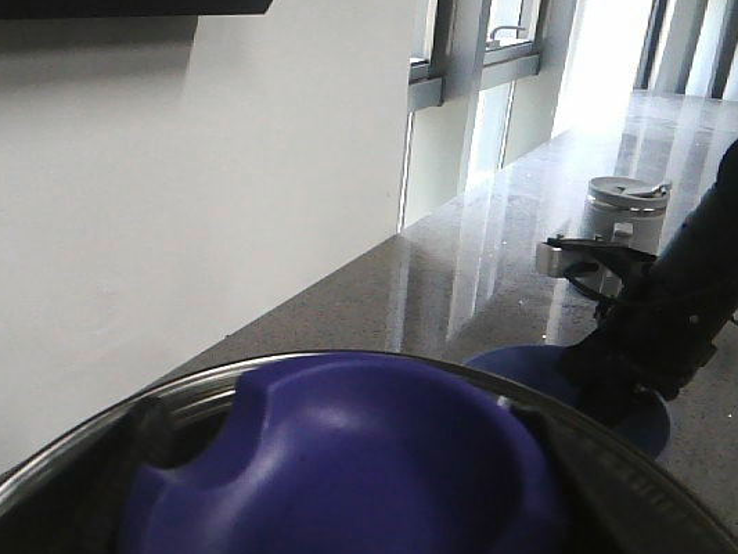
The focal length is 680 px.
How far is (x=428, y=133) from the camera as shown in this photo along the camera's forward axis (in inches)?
68.72

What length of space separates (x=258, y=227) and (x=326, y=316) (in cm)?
12.0

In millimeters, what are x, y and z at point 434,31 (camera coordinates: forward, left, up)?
(1633, -156, 590)

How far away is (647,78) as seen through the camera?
90.57 inches

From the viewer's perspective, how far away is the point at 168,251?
0.539 metres

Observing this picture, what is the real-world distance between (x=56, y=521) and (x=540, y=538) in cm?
5.9

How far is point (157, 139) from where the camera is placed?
49.5cm

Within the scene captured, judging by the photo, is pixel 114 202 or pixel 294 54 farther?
pixel 294 54

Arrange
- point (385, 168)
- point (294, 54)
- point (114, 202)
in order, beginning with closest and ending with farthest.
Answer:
1. point (114, 202)
2. point (294, 54)
3. point (385, 168)

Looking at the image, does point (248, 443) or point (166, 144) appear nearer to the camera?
point (248, 443)

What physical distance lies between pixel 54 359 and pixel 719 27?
2.293 meters

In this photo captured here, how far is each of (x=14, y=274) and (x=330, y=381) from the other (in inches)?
15.11

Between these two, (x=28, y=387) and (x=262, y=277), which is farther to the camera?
(x=262, y=277)

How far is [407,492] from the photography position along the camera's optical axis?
0.305 ft

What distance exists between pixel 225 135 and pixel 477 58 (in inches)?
48.31

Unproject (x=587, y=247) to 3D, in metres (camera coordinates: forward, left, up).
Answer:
(0.537, -0.169, 0.023)

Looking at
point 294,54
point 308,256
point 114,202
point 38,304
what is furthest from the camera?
point 308,256

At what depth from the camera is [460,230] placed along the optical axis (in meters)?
0.949

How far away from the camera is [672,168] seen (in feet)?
4.383

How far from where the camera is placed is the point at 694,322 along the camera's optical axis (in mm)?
472

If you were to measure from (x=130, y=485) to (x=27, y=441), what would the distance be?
0.427 metres

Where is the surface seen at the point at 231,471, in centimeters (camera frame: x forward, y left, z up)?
(9.0, 1.8, -2.6)

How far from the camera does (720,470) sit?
21.05 inches
